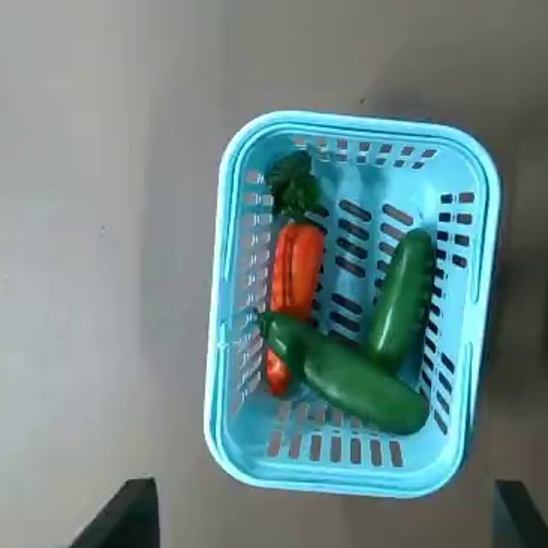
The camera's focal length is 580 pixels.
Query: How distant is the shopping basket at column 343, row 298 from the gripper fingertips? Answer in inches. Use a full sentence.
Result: The straight-line distance between the gripper tips and the shopping basket at column 343, row 298 is 16.3 in.
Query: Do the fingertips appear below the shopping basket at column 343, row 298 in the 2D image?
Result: Yes.
